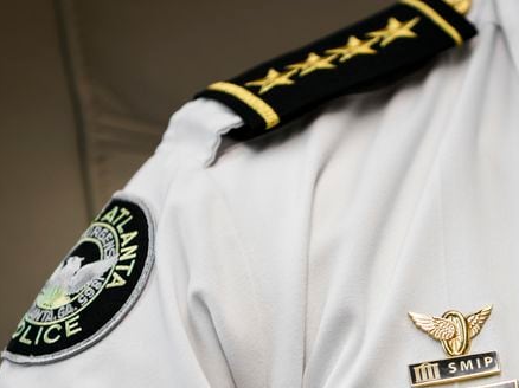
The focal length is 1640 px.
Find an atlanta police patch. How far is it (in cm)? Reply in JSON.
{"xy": [88, 286], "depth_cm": 71.6}
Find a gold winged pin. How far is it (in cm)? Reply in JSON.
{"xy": [453, 328], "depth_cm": 68.5}
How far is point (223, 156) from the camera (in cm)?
73.5
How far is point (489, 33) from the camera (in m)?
0.77
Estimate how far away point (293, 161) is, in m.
0.73
